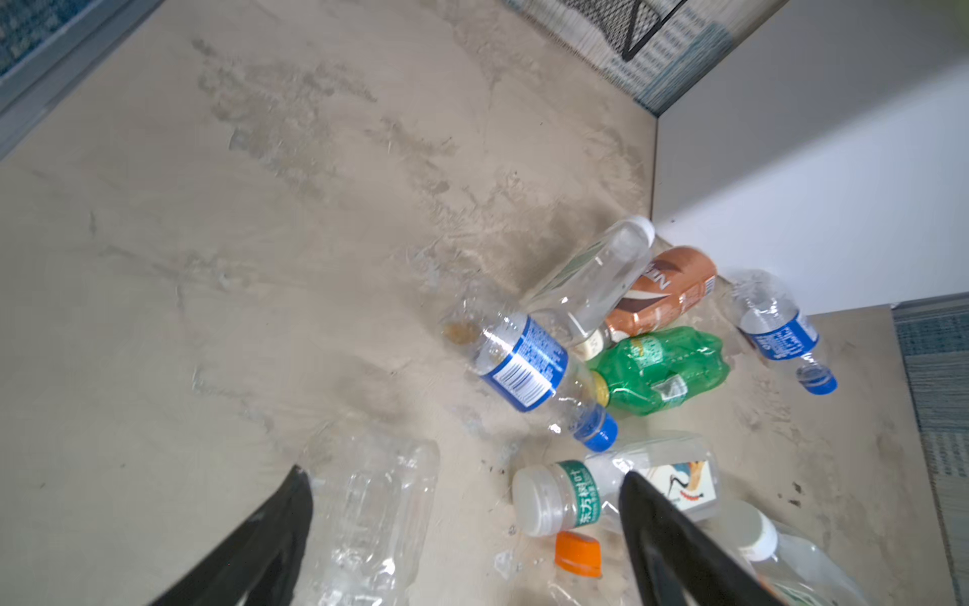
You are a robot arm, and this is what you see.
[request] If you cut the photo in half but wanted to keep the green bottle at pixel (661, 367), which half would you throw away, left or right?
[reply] left
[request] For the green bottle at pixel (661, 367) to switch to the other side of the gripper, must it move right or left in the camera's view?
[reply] left
